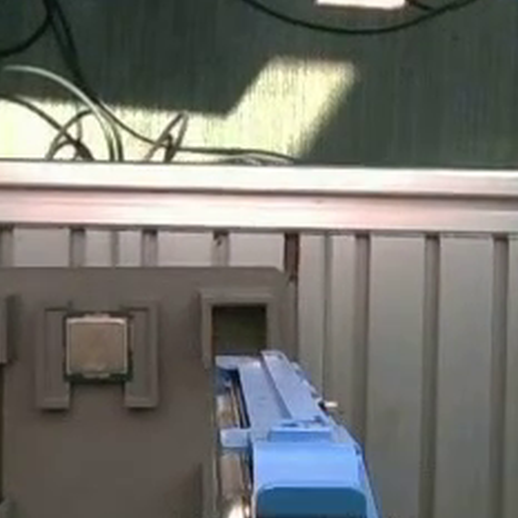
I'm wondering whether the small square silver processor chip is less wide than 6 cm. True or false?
True

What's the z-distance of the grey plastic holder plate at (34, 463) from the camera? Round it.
48 cm

